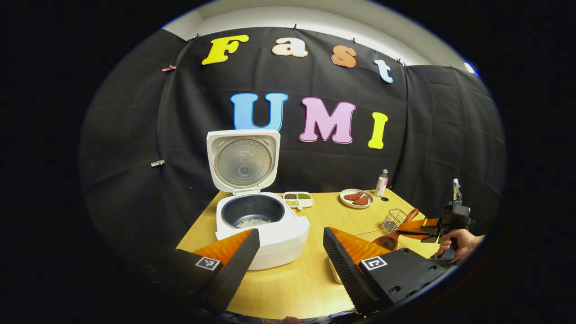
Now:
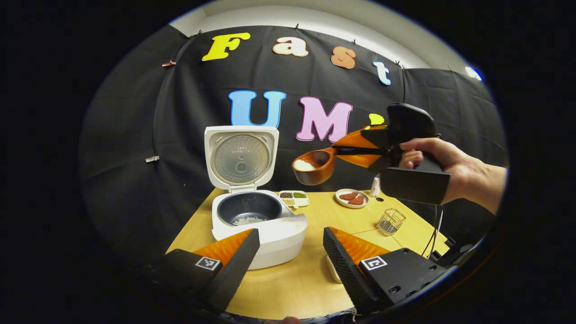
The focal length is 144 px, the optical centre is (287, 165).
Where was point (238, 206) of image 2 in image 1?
[242, 209]
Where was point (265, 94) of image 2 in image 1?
[267, 96]
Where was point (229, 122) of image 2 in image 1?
[232, 125]
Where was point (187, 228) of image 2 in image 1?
[193, 231]
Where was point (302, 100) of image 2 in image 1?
[304, 100]
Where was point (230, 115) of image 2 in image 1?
[233, 118]
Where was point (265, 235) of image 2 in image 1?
[268, 237]
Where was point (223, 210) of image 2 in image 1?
[227, 212]
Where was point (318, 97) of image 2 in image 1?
[320, 97]
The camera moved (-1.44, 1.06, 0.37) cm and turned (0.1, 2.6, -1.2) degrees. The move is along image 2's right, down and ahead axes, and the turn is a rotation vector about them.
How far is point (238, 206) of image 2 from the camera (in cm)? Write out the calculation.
Match in image 1: (242, 209)
Lens distortion: too large to triangulate
Depth by eye: about 47.5 cm
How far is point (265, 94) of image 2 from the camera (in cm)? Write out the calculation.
Match in image 1: (267, 96)
Lens distortion: too large to triangulate
Depth by eye: about 68.5 cm
